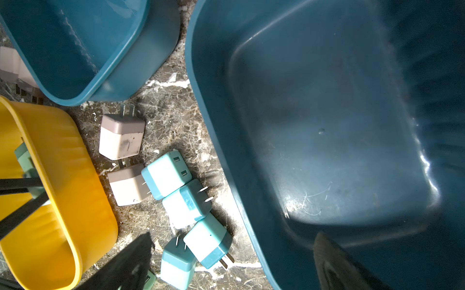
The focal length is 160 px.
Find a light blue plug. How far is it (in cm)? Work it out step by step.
Location: (167, 174)
Endpoints: (148, 186), (185, 162)
Size in the image = √((185 - 148)² + (186 - 162)²) = 44 px
Real size ≈ 5.0 cm
Depth = focal length × real size / size in the image = 160 × 5.0 / 44 = 18.2 cm
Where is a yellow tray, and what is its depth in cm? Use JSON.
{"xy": [66, 235], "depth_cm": 18.9}
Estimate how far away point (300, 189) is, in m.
0.171
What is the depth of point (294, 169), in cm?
17.0
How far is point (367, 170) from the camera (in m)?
0.153
